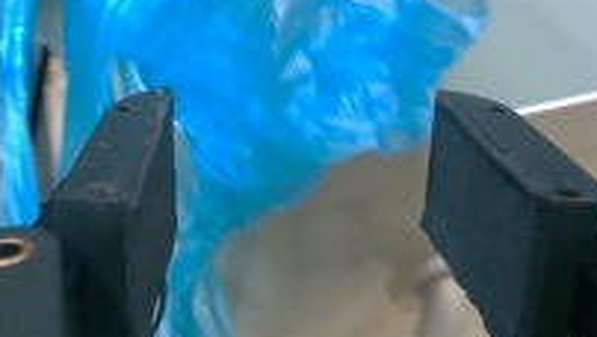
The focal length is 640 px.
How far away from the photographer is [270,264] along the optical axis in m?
0.188

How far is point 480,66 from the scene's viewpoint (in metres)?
0.286

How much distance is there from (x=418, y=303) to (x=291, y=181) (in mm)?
97

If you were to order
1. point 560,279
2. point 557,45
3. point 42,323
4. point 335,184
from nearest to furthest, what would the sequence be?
1. point 42,323
2. point 560,279
3. point 335,184
4. point 557,45

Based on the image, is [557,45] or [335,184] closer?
[335,184]

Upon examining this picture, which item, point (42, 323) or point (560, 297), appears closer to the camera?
point (42, 323)

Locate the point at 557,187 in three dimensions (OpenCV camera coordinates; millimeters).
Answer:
(29, 2, 75)

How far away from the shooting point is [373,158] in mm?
154

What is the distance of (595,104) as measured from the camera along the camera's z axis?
155 millimetres

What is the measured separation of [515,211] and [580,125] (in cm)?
9.6

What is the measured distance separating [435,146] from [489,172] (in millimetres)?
16

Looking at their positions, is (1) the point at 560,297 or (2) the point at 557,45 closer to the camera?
(1) the point at 560,297

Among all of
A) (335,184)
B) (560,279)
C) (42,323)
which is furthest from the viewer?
(335,184)

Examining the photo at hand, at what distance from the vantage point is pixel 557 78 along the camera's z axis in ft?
0.817

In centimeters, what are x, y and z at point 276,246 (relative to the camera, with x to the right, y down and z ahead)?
(-0.6, 2.1, 18.0)

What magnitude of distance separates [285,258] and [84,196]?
12.1 cm

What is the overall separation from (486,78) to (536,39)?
33 mm

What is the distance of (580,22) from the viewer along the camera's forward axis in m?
0.235

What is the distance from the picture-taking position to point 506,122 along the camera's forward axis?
91mm

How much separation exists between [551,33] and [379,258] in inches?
4.64

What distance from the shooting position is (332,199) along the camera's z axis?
0.541 ft

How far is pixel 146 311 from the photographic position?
0.081 meters

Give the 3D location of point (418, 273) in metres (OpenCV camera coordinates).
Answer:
(0.037, 0.032, 0.211)
